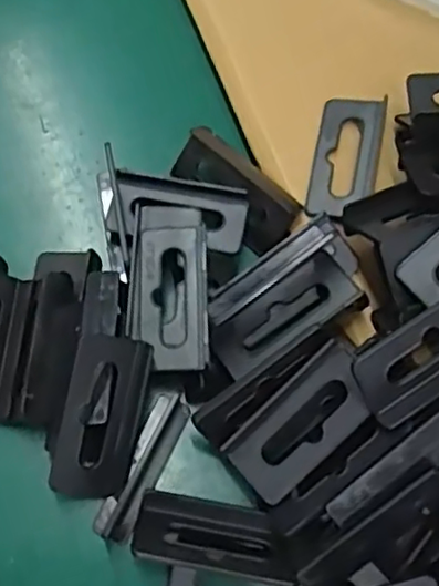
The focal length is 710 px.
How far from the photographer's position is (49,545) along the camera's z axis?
0.716 ft

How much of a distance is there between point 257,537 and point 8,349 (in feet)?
0.32

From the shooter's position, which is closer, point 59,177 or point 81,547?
point 81,547

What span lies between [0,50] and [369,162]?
0.37 meters

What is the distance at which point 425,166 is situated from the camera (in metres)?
0.24

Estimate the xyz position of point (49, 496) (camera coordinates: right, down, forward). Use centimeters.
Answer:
(-5.5, 6.5, 22.4)

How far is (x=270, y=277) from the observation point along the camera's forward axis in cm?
22.9

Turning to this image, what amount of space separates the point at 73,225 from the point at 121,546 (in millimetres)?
110

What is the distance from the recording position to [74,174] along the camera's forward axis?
25.8cm

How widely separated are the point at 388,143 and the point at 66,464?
0.514 ft

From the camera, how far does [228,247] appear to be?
0.24 metres

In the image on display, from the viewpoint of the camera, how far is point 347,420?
0.20 metres

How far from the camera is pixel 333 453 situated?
0.20 m

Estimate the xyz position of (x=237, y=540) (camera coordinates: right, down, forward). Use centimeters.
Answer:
(0.5, 7.2, 20.9)

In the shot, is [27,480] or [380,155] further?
[380,155]

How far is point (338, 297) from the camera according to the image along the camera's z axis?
0.728 feet

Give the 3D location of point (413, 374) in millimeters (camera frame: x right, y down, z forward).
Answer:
(53, 22, 200)

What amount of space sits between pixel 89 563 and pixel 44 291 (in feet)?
0.28

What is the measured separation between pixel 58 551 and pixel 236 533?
0.183 feet

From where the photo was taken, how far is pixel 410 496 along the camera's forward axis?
191 millimetres
